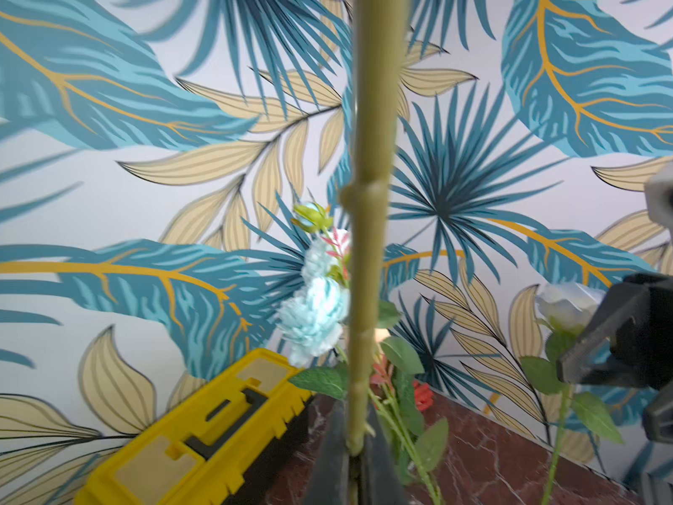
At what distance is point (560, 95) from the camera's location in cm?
50.7

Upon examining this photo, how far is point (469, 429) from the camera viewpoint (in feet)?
2.19

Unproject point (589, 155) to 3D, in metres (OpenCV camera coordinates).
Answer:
(0.473, -0.171, 0.499)

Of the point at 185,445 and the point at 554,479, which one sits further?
the point at 554,479

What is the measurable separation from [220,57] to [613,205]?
772mm

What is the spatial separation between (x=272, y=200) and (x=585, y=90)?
2.123ft

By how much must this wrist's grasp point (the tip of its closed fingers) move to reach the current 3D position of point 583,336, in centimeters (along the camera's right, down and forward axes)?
(14.9, -0.1, 7.2)

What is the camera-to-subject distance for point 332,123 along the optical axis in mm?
769

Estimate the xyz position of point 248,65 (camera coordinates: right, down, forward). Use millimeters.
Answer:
(-174, -351, 575)

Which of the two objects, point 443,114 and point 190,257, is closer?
point 190,257

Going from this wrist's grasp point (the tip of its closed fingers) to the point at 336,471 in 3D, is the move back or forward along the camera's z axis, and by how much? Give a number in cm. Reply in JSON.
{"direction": "back", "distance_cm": 3.0}

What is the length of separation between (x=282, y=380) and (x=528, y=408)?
612 mm

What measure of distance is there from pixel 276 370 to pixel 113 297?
314 mm

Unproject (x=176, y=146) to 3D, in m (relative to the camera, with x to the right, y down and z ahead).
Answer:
(-0.275, -0.172, 0.505)

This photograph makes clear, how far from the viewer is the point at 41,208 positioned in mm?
397

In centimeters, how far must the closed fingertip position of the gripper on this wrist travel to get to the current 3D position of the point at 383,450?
2.6

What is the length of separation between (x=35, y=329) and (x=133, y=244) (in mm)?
153

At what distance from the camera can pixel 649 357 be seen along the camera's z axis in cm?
17.9

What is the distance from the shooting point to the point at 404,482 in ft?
0.91

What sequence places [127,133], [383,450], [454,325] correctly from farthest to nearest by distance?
[454,325]
[127,133]
[383,450]

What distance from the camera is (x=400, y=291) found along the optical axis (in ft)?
2.83

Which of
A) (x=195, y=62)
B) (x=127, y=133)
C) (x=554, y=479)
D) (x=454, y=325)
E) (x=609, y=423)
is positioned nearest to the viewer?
(x=609, y=423)

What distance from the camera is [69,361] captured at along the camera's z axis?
444 mm

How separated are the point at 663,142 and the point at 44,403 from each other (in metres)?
1.03

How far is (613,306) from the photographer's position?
17.6 cm

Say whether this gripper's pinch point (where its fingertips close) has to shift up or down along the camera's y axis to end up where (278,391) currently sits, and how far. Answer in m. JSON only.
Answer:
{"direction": "down", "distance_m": 0.200}

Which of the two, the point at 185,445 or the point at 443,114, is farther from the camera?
the point at 443,114
